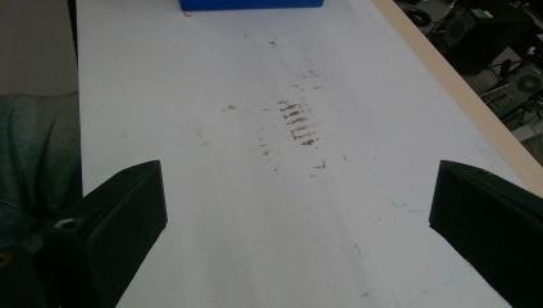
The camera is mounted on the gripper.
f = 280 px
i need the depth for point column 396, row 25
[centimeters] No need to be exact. 52 centimeters
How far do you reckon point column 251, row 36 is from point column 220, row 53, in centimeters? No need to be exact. 6 centimeters
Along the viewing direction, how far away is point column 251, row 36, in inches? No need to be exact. 16 inches
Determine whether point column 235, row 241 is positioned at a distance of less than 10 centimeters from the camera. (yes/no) no
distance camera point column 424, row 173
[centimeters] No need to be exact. 34 centimeters
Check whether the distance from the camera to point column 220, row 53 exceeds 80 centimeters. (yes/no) no
